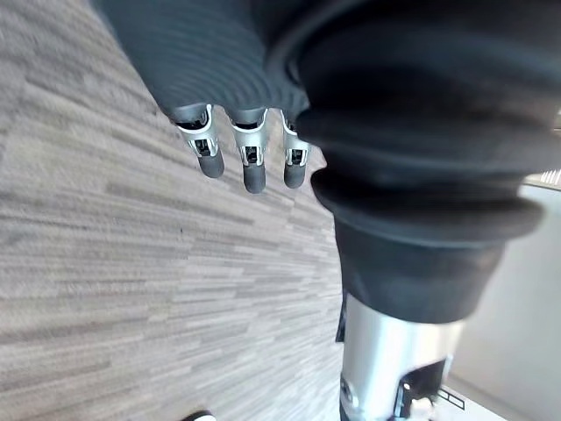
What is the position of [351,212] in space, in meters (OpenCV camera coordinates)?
(0.015, -0.002, 0.065)

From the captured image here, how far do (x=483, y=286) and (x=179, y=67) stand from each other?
0.10 metres

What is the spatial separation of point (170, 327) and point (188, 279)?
150 millimetres

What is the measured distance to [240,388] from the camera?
1196 millimetres

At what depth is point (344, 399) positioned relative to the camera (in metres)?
0.10

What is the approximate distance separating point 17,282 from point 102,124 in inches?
12.61

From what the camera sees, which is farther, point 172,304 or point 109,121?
point 172,304

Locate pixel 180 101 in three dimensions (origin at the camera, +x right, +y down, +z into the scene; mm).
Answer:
(-38, -42, 92)

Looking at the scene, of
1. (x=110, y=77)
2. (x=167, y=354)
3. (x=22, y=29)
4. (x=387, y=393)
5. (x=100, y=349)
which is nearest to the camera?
(x=387, y=393)

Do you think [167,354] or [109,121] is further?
[167,354]

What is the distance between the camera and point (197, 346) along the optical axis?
88.4 cm

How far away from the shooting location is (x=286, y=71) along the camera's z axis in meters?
0.07

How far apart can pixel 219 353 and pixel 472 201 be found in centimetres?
109.8

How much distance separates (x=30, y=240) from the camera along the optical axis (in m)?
0.46

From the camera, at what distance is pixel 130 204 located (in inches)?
22.55

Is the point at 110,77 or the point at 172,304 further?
the point at 172,304

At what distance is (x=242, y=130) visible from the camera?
12.6cm

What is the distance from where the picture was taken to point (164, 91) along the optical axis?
0.283ft

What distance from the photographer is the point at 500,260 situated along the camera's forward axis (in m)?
0.07

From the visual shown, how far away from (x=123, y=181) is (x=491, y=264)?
24.77 inches

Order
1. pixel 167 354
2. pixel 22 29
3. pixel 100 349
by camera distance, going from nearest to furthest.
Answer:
pixel 22 29
pixel 100 349
pixel 167 354

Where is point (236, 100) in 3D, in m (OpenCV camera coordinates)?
(-0.018, -0.041, 0.089)

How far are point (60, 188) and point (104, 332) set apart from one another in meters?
0.36
